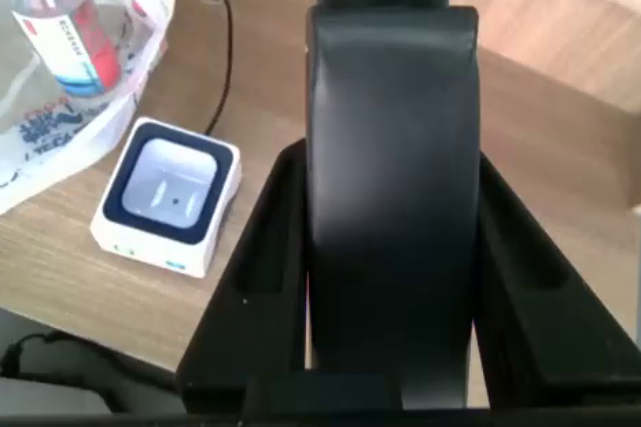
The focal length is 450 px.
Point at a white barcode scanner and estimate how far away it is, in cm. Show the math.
Pixel: (170, 191)
Edges: (144, 261), (191, 132)
Span in the image = sqrt((191 - 144)^2 + (261 - 132)^2) = 137 px
Actual span ≈ 12.3 cm
Depth = focal length * actual span / span in the image = 450 * 12.3 / 137 = 40.4 cm
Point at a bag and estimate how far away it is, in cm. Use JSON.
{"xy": [0, 136], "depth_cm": 42.2}
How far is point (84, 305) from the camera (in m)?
0.393
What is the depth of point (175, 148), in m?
0.391
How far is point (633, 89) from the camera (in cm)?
57.5
